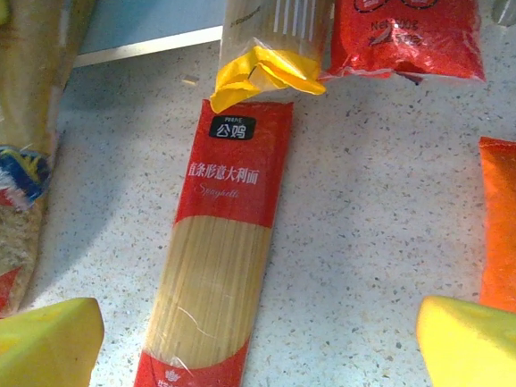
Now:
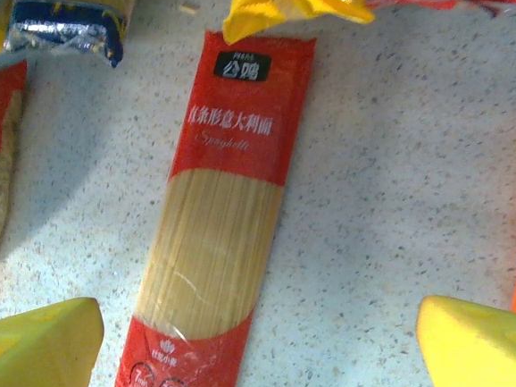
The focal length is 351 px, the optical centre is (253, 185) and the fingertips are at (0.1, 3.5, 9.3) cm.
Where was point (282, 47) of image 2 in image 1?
[265, 110]
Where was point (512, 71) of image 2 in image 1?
[461, 119]
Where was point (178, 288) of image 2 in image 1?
[181, 322]
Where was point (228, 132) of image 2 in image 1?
[221, 183]
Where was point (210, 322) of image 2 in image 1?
[209, 352]
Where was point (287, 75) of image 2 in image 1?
[270, 133]
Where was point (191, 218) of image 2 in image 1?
[192, 259]
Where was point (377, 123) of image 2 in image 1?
[349, 169]
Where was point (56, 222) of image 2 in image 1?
[78, 267]
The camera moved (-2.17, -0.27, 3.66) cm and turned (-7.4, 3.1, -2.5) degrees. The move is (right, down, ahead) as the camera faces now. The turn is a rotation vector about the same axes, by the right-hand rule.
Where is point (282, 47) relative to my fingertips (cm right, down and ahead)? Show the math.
In image 1: (265, 110)
Lens distortion: small
Corrected for the turn = (265, 110) rotated by (7.4, -3.1, 2.5) degrees = (250, 61)
Disparity in x = 250 - 282 = -32 px
Pixels from centre = 250 - 253 = -3 px
Depth = (focal length · move right - pixels from centre · move ahead) / disparity = (351 · (-2.17) - (-3) · 3.66) / (-32) = (-761.67 - (-10.98)) / (-32) = -750.69 / (-32) = 23.5 cm
Right of the camera = (x - centre x) · depth / focal length = (282 - 253) · 23.5 / 351 = 1.9 cm
Down from the camera = (y - centre y) · depth / focal length = (47 - 185) · 23.5 / 351 = -9.2 cm
Offset = (right, down, depth) - fingertips = (1.9, -9.2, 23.5) - (0.1, 3.5, 9.3) = (1.8, -12.7, 14.2) cm
Would the fingertips close on that exact spot? no
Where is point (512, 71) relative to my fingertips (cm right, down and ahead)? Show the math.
In image 1: (461, 119)
Lens distortion: small
Corrected for the turn = (461, 119) rotated by (7.4, -3.1, 2.5) degrees = (446, 82)
Disparity in x = 446 - 512 = -66 px
Pixels from centre = 446 - 253 = 193 px
Depth = (focal length · move right - pixels from centre · move ahead) / disparity = (351 · (-2.17) - 193 · 3.66) / (-66) = (-761.67 - 706.38) / (-66) = -1468.05 / (-66) = 22.2 cm
Right of the camera ≈ 16.7 cm
Down from the camera ≈ -7.4 cm
Offset = (right, down, depth) - fingertips = (16.7, -7.4, 22.2) - (0.1, 3.5, 9.3) = (16.6, -10.9, 12.9) cm
Would the fingertips close on that exact spot? no
